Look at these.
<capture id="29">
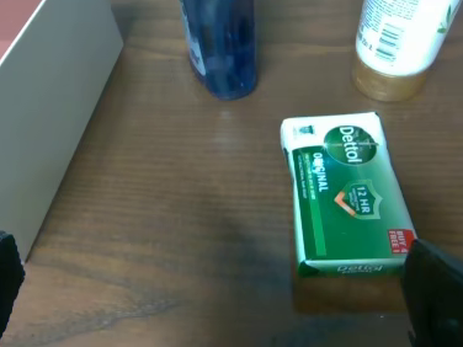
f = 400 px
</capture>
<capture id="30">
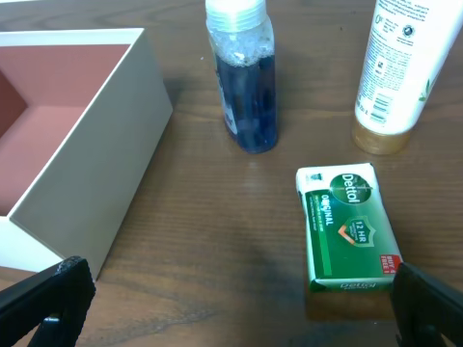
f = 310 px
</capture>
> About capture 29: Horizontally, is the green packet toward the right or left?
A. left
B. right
B
